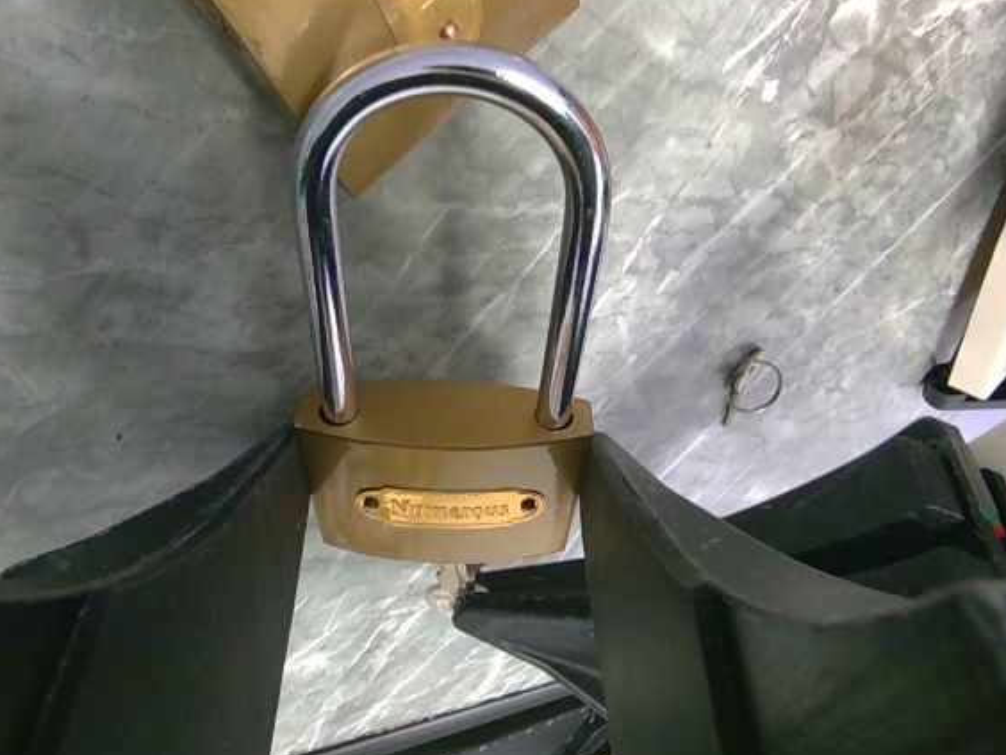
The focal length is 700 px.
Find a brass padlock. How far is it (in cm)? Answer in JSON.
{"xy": [430, 472], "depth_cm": 13.6}
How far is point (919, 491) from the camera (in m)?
0.148
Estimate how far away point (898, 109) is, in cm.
22.8
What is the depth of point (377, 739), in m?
0.276
